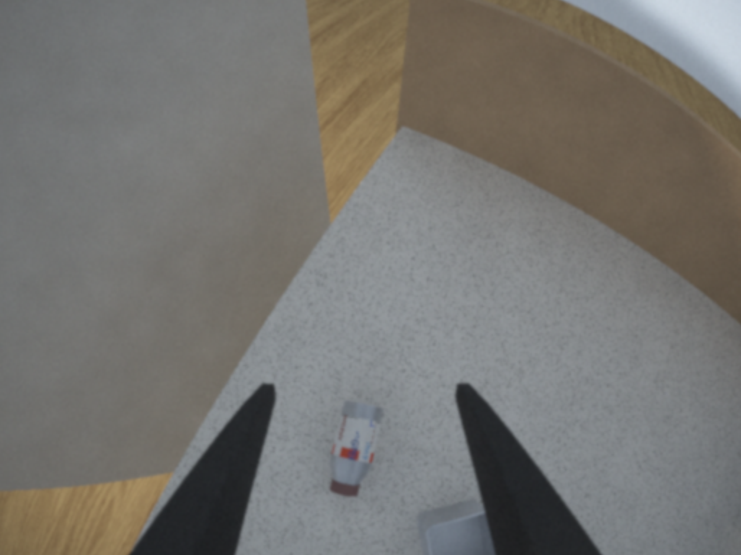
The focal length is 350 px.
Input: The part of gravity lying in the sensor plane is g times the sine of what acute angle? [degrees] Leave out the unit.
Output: 24
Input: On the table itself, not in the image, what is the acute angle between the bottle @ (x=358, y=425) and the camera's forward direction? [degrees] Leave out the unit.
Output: 8
